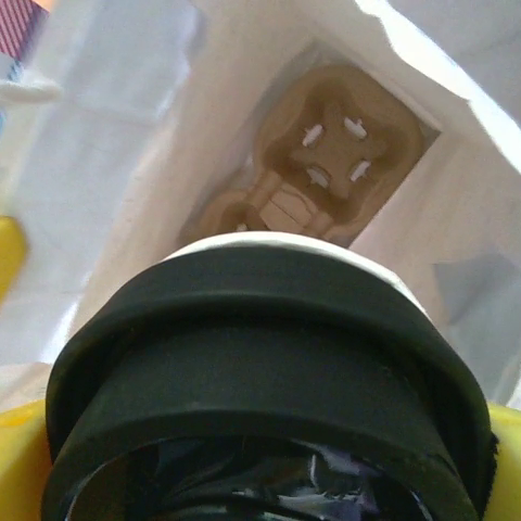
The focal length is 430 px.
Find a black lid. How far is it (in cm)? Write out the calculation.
Position in the image: (269, 327)
Edge pixels: (50, 383), (475, 382)
Size in the image = √((475 − 50)² + (383 − 382)²) = 425 px
Physical size ≈ 7.2 cm
Distance = focal length × physical size ÷ size in the image = 430 × 7.2 ÷ 425 = 7.3 cm
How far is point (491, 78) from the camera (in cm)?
33.9
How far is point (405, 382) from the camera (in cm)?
6.8
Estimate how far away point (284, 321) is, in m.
0.067
